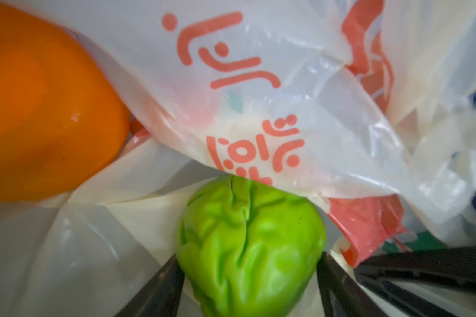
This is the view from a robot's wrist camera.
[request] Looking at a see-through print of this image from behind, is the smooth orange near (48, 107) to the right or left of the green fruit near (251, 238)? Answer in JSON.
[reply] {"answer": "right"}
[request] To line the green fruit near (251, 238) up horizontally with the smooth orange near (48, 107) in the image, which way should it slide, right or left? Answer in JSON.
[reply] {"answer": "left"}
